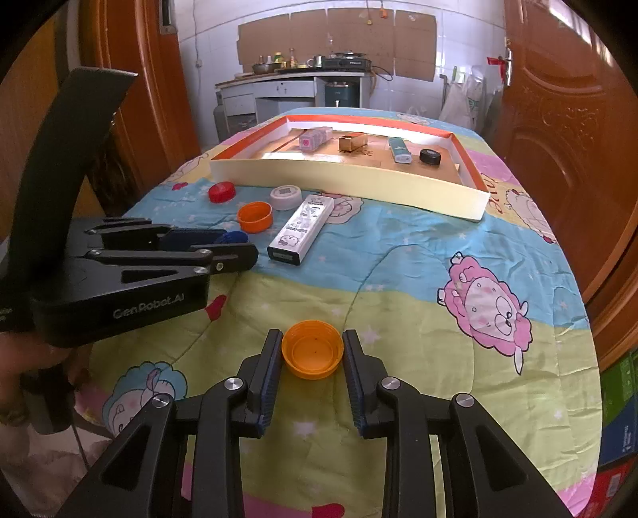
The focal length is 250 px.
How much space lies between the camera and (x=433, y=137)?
329mm

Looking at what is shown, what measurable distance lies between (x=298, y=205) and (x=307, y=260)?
0.245ft

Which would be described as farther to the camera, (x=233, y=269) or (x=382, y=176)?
(x=382, y=176)

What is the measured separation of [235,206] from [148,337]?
0.151 m

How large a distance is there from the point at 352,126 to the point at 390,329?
0.371 m

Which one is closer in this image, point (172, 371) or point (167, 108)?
point (172, 371)

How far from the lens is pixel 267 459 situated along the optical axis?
3.47 inches

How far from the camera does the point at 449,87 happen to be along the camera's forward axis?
1.292 metres

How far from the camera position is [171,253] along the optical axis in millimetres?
107

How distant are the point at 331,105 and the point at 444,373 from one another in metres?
1.909

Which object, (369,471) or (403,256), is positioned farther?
(403,256)

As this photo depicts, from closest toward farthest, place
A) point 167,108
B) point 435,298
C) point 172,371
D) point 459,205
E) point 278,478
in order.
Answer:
point 278,478, point 172,371, point 435,298, point 459,205, point 167,108

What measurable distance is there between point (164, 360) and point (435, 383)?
0.156 meters

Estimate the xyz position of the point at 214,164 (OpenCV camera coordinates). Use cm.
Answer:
(-11.5, -12.4, 24.6)

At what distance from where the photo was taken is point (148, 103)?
0.231 meters

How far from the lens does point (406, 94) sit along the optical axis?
1.514 m

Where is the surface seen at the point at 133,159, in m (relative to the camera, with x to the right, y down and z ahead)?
(-0.261, -0.163, 0.254)

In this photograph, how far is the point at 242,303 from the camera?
15.2 cm

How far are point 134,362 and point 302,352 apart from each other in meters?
0.114

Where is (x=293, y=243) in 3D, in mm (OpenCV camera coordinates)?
(-15, -21, 171)

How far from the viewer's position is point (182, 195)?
25.7cm

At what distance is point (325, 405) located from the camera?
106 millimetres

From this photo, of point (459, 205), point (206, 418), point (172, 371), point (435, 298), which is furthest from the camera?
point (459, 205)
